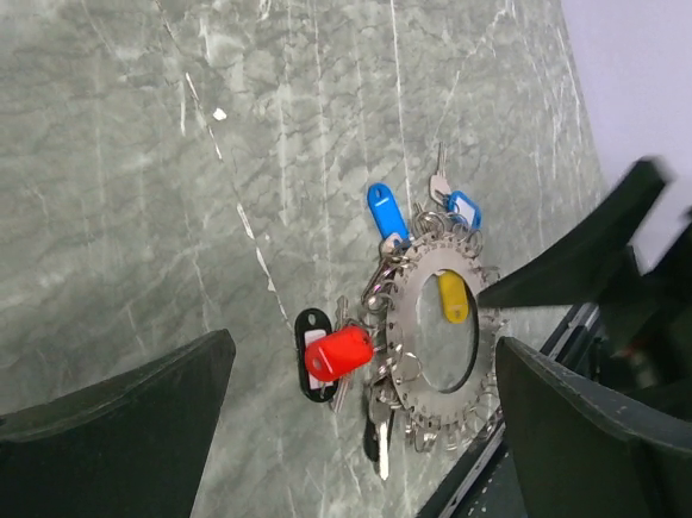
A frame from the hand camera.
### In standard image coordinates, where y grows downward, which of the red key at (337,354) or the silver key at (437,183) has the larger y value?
the red key

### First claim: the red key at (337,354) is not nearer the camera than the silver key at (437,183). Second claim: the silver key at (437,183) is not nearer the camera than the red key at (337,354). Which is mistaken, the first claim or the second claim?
the first claim

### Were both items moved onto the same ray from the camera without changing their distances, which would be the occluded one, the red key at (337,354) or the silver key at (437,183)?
the silver key

